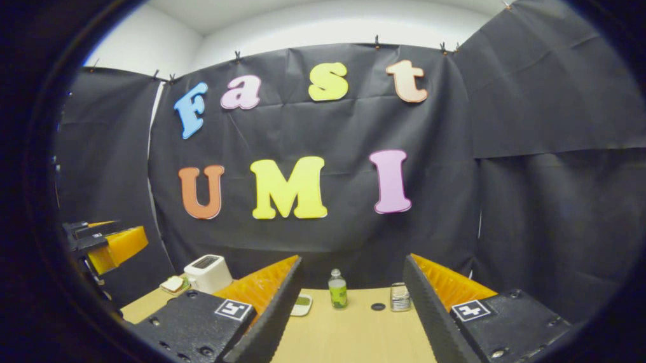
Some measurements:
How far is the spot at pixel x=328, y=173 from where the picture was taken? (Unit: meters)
Roughly 0.897 m.

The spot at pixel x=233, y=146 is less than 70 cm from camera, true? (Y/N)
N.

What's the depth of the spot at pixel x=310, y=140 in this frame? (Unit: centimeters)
Roughly 90.9 cm.

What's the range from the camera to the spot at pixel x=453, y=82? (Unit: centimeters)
Roughly 77.6 cm.

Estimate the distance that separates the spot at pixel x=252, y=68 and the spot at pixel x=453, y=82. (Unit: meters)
Roughly 1.120 m.

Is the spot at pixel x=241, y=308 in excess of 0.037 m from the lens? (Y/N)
Y.

